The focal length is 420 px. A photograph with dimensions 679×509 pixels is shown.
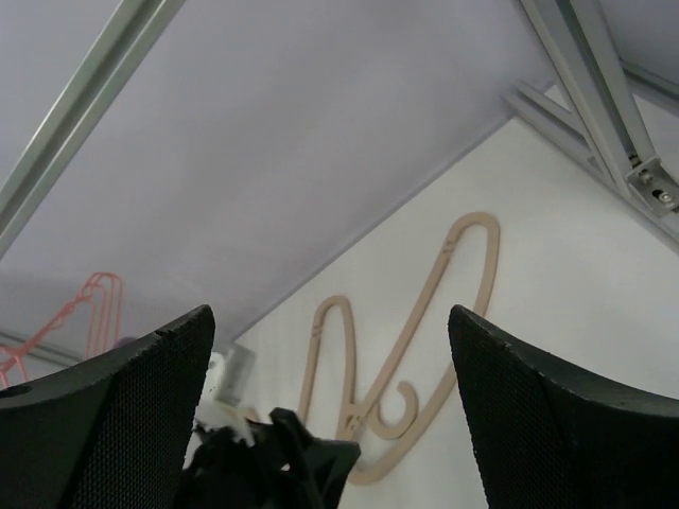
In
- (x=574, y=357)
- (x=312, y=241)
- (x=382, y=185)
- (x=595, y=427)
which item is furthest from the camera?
(x=312, y=241)

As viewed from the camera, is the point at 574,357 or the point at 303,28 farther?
the point at 303,28

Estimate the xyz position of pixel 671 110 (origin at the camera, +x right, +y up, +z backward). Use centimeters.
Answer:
(40.8, 18.1, -50.5)

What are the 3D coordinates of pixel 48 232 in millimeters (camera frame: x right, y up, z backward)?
(-529, 46, -746)

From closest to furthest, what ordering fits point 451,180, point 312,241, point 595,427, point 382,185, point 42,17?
point 595,427
point 42,17
point 451,180
point 382,185
point 312,241

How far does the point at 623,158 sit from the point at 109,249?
32.34 inches

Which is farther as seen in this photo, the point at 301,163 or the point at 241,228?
the point at 241,228

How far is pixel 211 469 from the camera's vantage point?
291 mm

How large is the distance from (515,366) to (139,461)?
0.088 meters

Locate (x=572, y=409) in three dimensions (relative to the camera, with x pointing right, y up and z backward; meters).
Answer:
(0.041, -0.026, -0.072)

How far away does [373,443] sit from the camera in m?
0.563

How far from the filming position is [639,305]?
1.396 ft

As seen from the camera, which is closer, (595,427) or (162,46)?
(595,427)

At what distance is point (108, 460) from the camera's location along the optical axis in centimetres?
8.0

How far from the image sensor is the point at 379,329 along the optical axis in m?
0.664

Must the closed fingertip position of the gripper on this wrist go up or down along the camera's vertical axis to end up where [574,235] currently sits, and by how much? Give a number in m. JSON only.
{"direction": "up", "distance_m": 0.047}

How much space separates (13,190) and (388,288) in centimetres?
51.0

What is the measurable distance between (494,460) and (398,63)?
644 millimetres

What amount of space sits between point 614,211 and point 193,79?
598 millimetres

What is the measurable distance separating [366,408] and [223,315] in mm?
481

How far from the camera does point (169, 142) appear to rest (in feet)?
2.200

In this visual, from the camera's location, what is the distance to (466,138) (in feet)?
2.440

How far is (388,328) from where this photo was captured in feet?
2.136

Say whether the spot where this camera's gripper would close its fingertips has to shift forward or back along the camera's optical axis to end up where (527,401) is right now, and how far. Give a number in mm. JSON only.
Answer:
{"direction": "back", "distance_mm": 60}

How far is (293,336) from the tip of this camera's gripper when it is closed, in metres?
0.685

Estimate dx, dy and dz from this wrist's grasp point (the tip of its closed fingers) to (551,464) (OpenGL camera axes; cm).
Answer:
(4.4, -2.0, 7.0)

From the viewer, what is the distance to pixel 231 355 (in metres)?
0.300
